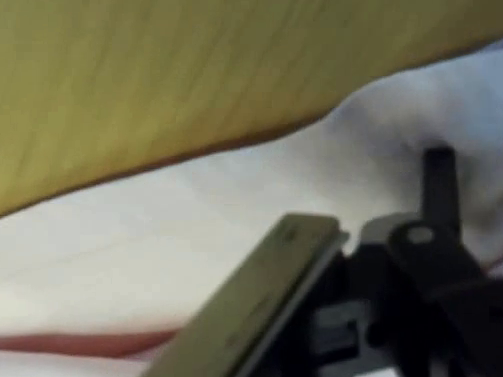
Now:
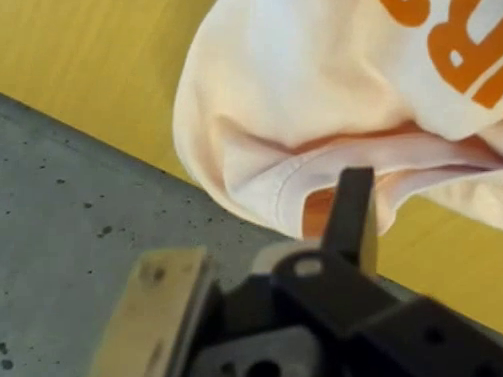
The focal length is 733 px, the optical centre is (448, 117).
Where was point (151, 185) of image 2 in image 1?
out of view
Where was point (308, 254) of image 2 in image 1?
on the gripper
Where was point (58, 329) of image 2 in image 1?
out of view
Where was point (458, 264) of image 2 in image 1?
out of view
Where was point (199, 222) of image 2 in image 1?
out of view
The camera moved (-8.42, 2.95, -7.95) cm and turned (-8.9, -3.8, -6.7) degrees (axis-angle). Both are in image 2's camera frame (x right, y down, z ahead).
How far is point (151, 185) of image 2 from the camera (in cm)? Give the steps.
In image 1: out of view, so can't triangulate
Depth by eye ≈ 36.1 cm
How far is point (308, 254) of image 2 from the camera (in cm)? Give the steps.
In image 1: it moves with the camera, so can't triangulate
Depth by eye ≈ 11.7 cm
